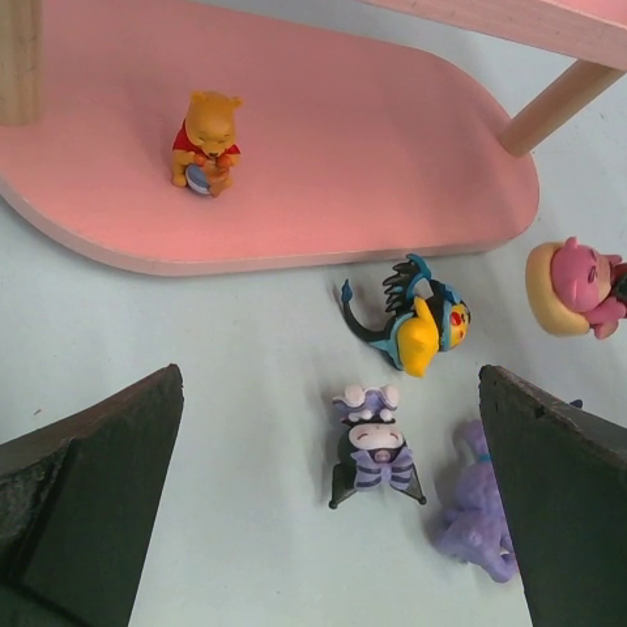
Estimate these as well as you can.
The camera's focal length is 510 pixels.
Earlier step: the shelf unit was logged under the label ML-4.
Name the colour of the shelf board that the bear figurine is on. Pink
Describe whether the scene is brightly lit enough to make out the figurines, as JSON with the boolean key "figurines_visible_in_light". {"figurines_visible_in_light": true}
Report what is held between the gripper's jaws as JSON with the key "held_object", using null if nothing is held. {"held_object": null}
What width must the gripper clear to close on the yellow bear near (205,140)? Best guess: 3.0 cm.
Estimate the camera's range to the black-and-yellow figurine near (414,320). The camera is 29.6 cm from the black-and-yellow figurine near (414,320).
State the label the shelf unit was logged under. ML-4
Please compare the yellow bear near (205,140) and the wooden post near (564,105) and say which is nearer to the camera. Should be the yellow bear.
